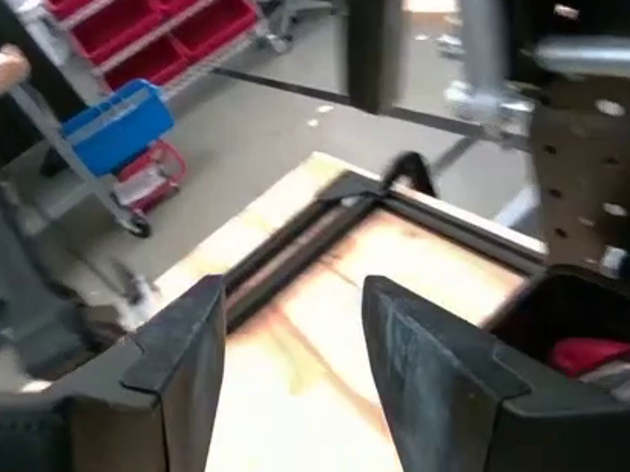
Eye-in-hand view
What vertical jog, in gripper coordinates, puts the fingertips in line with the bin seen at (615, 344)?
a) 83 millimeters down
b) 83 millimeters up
a) 83 millimeters down

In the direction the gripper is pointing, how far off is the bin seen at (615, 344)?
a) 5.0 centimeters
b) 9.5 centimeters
b) 9.5 centimeters

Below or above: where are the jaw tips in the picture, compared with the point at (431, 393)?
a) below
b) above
b) above

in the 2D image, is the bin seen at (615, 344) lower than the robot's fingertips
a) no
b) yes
b) yes

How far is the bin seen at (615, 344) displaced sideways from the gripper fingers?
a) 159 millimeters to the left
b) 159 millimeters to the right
b) 159 millimeters to the right

